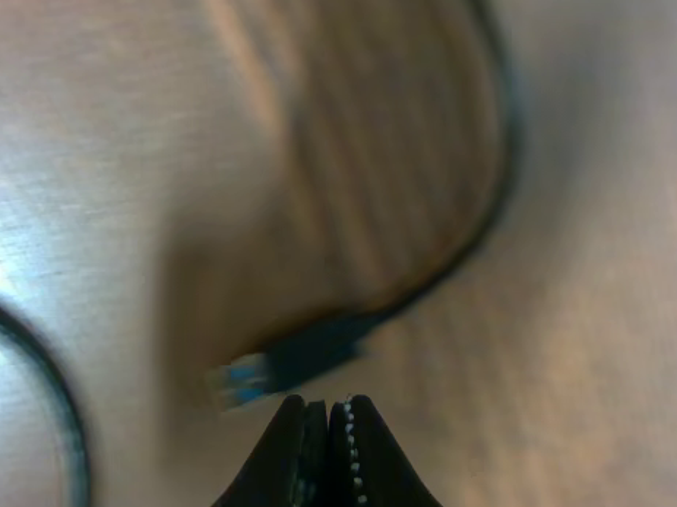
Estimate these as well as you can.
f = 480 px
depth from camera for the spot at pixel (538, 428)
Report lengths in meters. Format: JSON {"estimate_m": 0.185}
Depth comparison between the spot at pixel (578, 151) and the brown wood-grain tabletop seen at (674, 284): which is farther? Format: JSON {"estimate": "brown wood-grain tabletop seen at (674, 284)"}
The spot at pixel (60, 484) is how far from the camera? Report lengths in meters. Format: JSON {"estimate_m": 0.118}
